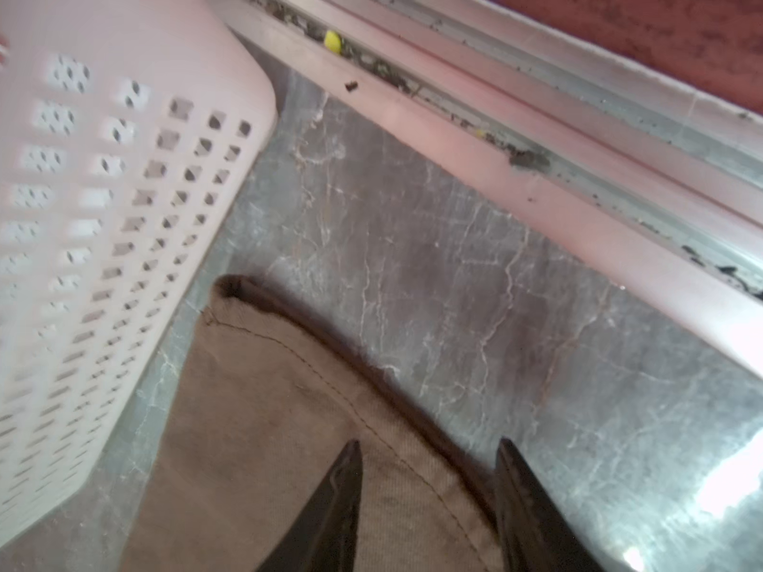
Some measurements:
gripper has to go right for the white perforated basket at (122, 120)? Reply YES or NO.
NO
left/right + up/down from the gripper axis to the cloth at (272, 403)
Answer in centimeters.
6.8 centimeters to the left; 2.8 centimeters down
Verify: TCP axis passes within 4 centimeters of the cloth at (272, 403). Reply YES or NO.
NO
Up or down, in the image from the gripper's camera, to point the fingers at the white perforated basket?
Up
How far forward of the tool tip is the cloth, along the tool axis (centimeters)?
4.7 centimeters
